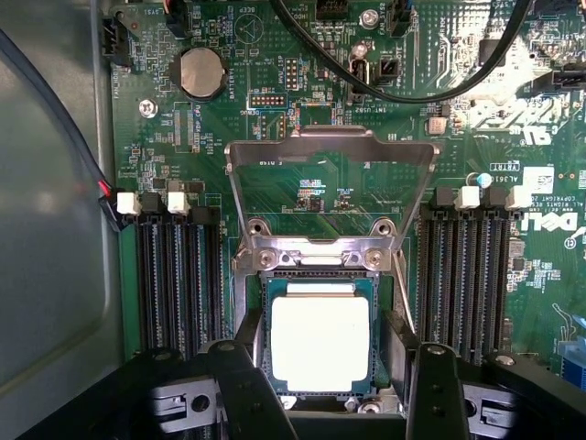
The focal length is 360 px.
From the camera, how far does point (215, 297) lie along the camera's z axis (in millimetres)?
163

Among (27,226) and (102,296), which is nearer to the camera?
(27,226)

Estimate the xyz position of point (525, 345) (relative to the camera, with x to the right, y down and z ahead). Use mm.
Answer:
(107, 56, 164)

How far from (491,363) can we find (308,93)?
0.395 feet

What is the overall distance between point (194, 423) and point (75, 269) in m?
0.080

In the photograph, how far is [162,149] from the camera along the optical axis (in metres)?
0.159

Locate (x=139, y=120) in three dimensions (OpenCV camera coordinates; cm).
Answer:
(-6.8, -4.6, 15.8)

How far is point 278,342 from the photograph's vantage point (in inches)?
6.22

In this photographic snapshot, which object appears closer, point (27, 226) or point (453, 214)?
point (27, 226)

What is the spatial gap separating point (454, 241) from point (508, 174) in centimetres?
3.8

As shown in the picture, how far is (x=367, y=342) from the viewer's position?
15.8cm

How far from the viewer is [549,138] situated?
15.4 cm

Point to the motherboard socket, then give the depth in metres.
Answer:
(267, 302), 0.158 metres

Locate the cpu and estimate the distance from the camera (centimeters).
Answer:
[320, 353], 15.8 centimeters

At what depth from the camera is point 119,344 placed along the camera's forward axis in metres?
0.168

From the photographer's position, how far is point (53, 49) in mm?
124

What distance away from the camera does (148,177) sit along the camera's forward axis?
161mm

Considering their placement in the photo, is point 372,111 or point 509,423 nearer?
point 509,423

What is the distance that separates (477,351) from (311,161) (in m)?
0.113
